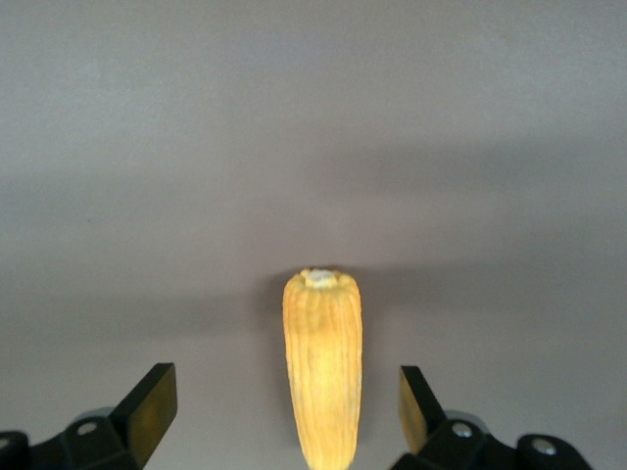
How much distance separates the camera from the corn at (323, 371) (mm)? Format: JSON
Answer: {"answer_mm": 237}
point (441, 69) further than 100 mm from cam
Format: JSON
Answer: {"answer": true}
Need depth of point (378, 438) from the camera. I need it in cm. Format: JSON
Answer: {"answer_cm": 30.6}
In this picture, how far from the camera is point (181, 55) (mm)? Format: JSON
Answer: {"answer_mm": 223}
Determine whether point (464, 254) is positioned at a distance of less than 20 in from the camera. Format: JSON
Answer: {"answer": true}
